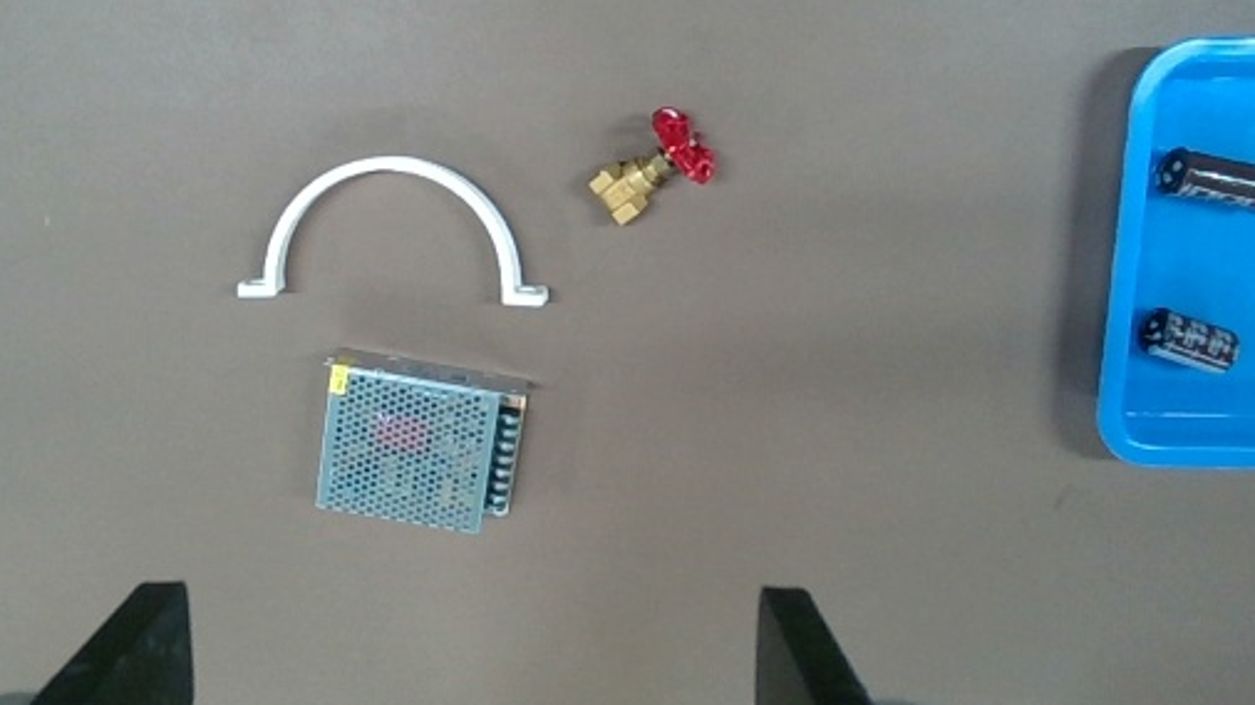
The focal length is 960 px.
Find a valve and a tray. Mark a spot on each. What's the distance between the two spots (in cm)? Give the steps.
Valve: pixel (621, 184), depth: about 59.3 cm
Tray: pixel (1233, 98), depth: about 58.2 cm
Gap in the image plane: about 37.8 cm
Depth gap = 59.3 - 58.2 = 1.1 cm
Total distance = sqrt(gap in the image plane^2 + depth gap^2) = sqrt(37.8^2 + 1.1^2) = 37.8 cm
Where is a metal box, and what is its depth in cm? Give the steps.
Pixel: (417, 438)
Edge pixels: (327, 427), (518, 459)
Apparent size = sqrt((518 - 327)^2 + (459 - 427)^2) = 194 px
True size: about 12.6 cm
Depth = focal length * true size / apparent size = 960 * 12.6 / 194 = 62.4 cm
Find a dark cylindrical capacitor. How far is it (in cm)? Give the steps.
Pixel: (1174, 338)
Edge pixels: (1143, 326), (1237, 357)
Apparent size = sqrt((1237 - 1143)^2 + (357 - 326)^2) = 99 px
True size: about 6.0 cm
Depth = focal length * true size / apparent size = 960 * 6.0 / 99 = 58.2 cm
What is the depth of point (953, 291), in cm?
61.7
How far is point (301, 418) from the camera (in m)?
0.658
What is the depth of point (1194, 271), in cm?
60.4
